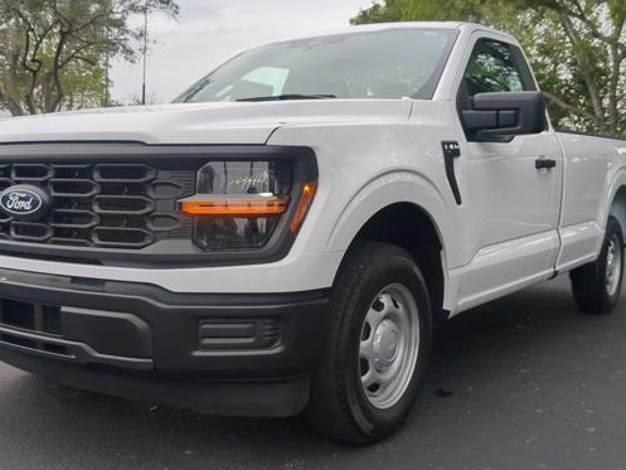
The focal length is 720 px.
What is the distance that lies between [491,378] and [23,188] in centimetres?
281

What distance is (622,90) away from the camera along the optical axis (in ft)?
64.4

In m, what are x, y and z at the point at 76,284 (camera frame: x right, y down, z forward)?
(-0.91, 0.19, 2.72)

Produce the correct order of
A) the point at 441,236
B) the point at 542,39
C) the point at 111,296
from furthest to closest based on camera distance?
the point at 542,39 > the point at 441,236 > the point at 111,296

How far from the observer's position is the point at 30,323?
112 inches

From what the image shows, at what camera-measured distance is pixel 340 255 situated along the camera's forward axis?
2.80 metres

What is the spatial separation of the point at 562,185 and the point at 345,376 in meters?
2.72

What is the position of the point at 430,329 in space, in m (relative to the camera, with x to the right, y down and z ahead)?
(0.56, 0.45, 3.45)

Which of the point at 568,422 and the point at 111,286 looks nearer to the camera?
the point at 111,286

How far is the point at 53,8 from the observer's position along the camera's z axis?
15703 mm

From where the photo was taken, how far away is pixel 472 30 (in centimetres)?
426

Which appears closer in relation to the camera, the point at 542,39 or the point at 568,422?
the point at 568,422

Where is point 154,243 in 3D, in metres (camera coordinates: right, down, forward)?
(-0.59, 0.03, 2.65)

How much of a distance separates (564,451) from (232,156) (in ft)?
6.50

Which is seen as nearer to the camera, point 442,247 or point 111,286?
point 111,286

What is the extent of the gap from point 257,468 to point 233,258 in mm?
947

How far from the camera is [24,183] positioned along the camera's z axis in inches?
116

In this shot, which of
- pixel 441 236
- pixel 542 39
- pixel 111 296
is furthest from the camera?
pixel 542 39

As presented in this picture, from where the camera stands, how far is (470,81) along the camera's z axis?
4092 millimetres

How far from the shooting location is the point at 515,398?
3.89 metres

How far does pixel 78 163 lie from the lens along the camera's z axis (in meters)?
2.76

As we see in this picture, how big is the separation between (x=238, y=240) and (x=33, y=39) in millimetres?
18327

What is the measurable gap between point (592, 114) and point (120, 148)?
1960 centimetres
